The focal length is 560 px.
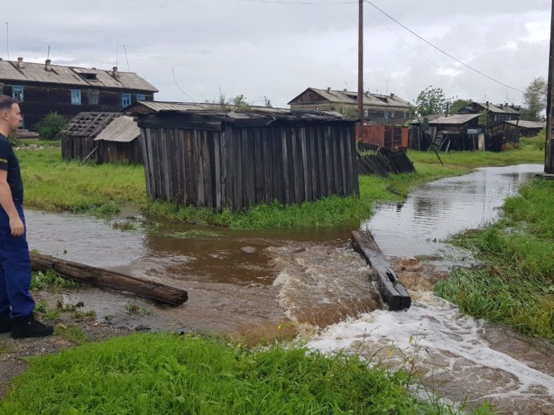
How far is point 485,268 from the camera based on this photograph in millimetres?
8270

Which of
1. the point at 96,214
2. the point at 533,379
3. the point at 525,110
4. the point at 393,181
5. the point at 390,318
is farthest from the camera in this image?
the point at 525,110

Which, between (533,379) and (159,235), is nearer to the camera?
(533,379)

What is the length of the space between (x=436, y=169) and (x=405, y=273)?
1863 centimetres

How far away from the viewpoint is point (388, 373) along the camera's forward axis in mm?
4365

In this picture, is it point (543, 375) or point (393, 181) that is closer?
point (543, 375)

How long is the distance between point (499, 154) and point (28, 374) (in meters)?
39.3

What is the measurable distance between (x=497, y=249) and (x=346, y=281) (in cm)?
317

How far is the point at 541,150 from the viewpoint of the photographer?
144ft

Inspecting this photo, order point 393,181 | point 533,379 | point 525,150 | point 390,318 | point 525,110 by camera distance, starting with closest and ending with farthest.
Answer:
point 533,379 < point 390,318 < point 393,181 < point 525,150 < point 525,110

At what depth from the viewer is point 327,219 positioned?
40.3ft

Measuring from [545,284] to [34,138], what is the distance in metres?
34.3

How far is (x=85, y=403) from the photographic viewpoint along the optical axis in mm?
3546

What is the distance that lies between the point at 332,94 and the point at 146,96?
19.1 meters

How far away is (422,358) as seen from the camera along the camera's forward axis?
17.6 feet

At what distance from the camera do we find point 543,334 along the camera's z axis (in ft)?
19.8

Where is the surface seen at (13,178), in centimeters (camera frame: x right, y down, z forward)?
(-229, -25, 490)

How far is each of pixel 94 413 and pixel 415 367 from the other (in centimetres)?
297

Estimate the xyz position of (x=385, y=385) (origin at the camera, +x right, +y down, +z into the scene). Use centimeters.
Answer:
(82, 134, 421)

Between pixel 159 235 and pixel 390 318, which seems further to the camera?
pixel 159 235

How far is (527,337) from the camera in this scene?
6045mm

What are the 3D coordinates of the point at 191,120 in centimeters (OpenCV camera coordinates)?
(-184, -189, 1213)

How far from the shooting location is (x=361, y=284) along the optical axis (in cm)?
766
